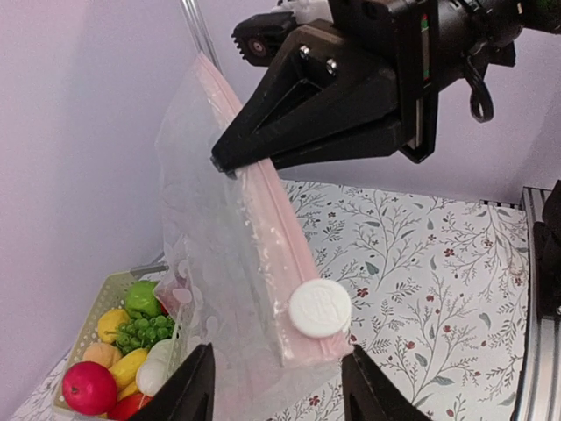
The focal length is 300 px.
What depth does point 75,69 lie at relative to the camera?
1.494ft

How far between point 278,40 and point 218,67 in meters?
0.631

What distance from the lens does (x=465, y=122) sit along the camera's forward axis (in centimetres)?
48.0

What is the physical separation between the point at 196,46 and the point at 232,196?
0.719 m

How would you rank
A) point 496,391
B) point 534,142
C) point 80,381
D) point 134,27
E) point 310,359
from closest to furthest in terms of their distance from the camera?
1. point 310,359
2. point 496,391
3. point 80,381
4. point 534,142
5. point 134,27

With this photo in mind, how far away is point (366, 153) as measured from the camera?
128mm

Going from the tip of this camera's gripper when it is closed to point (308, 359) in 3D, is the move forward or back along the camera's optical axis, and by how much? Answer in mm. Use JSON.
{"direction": "back", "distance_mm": 26}

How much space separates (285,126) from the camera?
11.6 centimetres

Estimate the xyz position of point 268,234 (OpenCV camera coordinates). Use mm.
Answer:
(-3, 9, 95)

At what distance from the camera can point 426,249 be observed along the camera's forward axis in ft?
1.498

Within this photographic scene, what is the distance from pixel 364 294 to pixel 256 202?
1.234 feet

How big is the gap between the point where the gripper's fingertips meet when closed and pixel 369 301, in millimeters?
360

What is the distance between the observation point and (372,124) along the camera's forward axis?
0.119 meters

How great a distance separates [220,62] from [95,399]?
764 mm

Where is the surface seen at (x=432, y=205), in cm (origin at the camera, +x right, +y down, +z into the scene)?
(30.5, -0.2, 53.6)

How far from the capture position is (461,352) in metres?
0.301

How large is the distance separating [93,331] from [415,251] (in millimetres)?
574

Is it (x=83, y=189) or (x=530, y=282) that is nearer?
(x=530, y=282)

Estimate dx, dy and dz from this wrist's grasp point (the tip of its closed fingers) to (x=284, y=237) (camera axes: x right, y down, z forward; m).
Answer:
(0.002, -0.042, -0.001)

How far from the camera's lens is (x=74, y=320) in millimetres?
504

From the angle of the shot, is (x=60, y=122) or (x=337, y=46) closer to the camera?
(x=337, y=46)

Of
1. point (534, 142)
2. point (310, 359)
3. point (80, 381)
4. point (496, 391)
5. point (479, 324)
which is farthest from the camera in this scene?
point (534, 142)

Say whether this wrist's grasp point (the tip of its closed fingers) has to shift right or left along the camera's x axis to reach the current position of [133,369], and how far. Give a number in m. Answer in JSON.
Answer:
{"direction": "left", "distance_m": 0.206}

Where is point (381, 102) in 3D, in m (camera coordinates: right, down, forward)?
(0.040, -0.040, 0.106)

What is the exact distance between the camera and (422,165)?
58.7 cm

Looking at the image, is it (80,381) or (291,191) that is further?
(291,191)

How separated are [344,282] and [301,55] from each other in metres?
0.395
